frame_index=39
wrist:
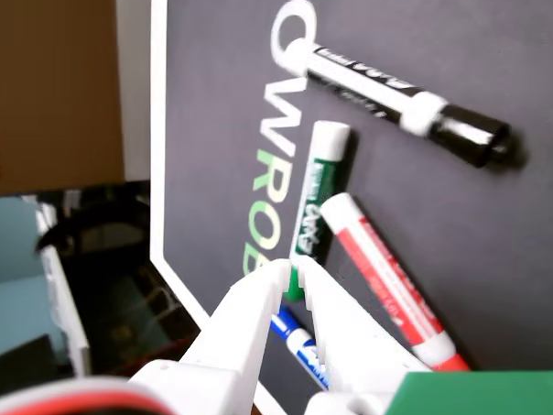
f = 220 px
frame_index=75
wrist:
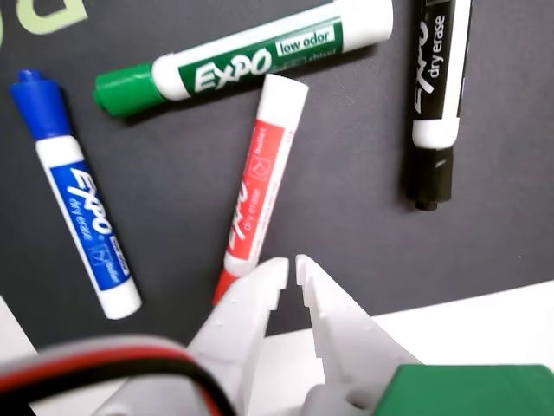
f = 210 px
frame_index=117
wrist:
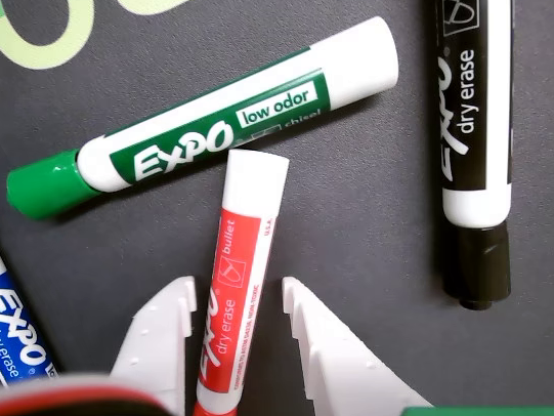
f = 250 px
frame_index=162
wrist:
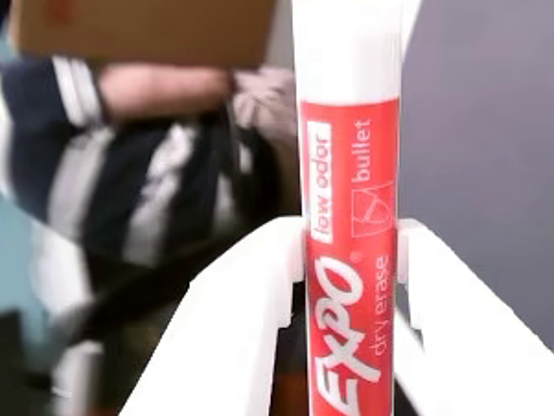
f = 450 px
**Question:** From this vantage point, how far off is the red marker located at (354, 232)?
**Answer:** Roughly 0.114 m from the viewpoint.

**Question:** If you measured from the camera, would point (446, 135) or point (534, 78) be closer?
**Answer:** Point (534, 78) is in front.

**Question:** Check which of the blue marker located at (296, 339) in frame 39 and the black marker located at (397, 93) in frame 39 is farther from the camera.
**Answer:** That would be the blue marker.

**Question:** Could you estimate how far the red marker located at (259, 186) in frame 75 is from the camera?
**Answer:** Around 0.106 m.

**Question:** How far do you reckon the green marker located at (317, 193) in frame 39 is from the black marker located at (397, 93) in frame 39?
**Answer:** Estimated: 0.063 m.

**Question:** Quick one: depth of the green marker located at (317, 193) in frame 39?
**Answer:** Approximately 0.138 m.

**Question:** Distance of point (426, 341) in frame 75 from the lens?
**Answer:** It's 0.145 m away.

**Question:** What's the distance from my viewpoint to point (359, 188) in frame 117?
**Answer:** About 0.111 m.

